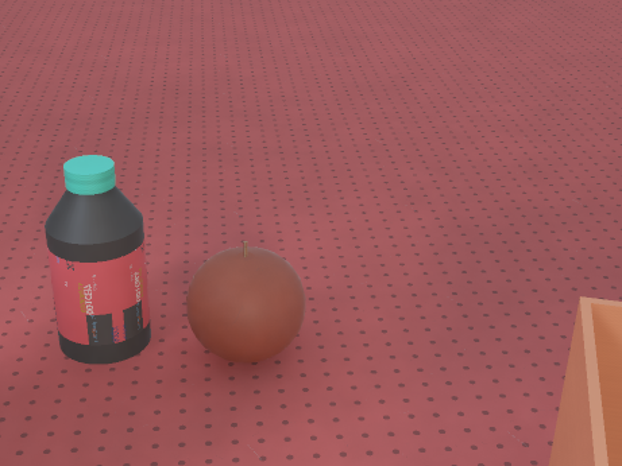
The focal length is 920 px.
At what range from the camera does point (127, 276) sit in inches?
22.32

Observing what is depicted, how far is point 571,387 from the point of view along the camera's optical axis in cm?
43.5

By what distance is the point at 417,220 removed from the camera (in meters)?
0.777

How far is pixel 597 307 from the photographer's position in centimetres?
43.9

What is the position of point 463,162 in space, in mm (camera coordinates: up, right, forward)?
(68, 146, 888)

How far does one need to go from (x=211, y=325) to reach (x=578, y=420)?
0.781ft

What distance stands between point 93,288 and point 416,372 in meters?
0.208

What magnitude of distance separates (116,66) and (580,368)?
847 millimetres

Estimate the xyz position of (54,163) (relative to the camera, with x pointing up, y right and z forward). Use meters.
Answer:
(0.066, -0.242, 0.865)

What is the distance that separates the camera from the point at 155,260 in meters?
0.706

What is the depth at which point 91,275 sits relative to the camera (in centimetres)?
55.5

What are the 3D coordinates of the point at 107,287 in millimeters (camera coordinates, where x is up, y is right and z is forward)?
(-33, -125, 562)

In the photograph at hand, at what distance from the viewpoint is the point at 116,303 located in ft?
1.869

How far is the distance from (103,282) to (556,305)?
320 millimetres

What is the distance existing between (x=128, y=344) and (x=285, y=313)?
0.107 metres

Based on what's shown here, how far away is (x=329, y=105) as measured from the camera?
40.20 inches

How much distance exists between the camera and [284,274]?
1.867ft
